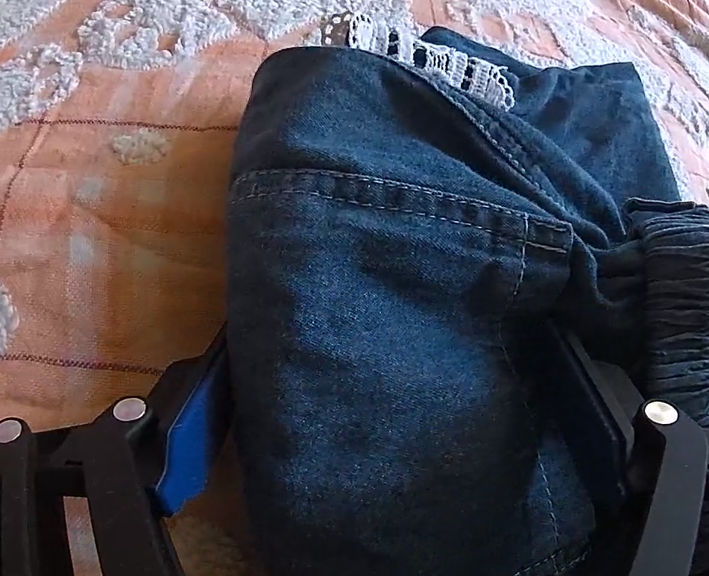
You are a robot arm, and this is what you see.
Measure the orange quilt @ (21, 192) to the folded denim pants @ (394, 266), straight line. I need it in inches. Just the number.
4.3
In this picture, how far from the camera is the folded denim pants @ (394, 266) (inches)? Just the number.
3.7
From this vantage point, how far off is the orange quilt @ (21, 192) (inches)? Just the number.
4.3
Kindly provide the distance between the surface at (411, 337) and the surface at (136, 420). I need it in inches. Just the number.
2.2
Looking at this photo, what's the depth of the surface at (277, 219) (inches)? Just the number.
3.7
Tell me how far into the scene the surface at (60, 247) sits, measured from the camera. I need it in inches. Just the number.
4.2
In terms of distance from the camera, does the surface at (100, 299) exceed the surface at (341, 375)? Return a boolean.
true
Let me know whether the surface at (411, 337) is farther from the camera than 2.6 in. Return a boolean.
true
